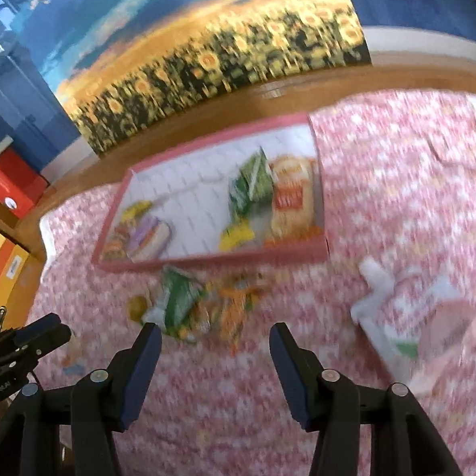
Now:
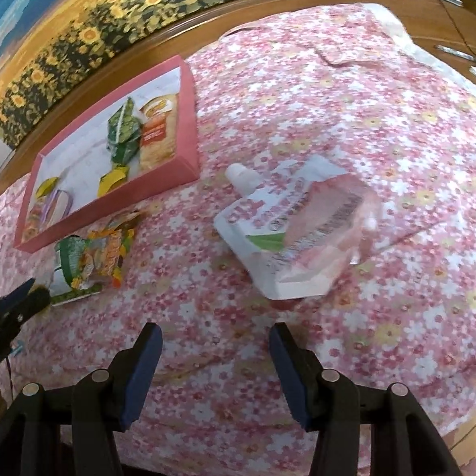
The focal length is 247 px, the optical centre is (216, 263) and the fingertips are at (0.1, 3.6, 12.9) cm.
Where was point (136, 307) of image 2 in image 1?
[251, 373]
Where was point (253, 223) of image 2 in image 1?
[396, 330]
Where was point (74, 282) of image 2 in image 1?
[182, 332]
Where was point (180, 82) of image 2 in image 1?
[317, 150]
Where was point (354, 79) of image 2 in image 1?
[461, 186]
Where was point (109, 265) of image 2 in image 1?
[230, 329]
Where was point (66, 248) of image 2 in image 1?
[176, 294]
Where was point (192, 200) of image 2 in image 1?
[322, 281]
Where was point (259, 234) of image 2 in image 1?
[400, 341]
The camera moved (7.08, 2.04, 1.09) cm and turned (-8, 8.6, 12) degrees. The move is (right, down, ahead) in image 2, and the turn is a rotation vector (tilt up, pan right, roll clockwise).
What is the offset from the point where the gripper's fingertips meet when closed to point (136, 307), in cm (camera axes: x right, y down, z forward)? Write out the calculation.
In image 1: (251, 373)
Lens distortion: too large to triangulate
Estimated depth ~ 16.4 cm
Right of the camera ~ -5.6 cm
Down from the camera ~ 3.0 cm
Offset = (right, down, depth) - fingertips = (-5.6, 3.0, 16.4) - (0.1, 3.6, 12.9) = (-5.7, -0.6, 3.5) cm
Between the fingers? no
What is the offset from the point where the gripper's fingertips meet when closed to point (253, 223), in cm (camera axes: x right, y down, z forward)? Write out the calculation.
In image 1: (396, 330)
Lens distortion: too large to triangulate
Estimated depth ~ 11.6 cm
Right of the camera = (x - centre x) * depth / focal length = (253 - 216) * 11.6 / 247 = 1.7 cm
Down from the camera = (y - centre y) * depth / focal length = (223 - 263) * 11.6 / 247 = -1.9 cm
Offset = (right, down, depth) - fingertips = (1.7, -1.9, 11.6) - (0.1, 3.6, 12.9) = (1.6, -5.5, -1.3) cm
Between the fingers? no
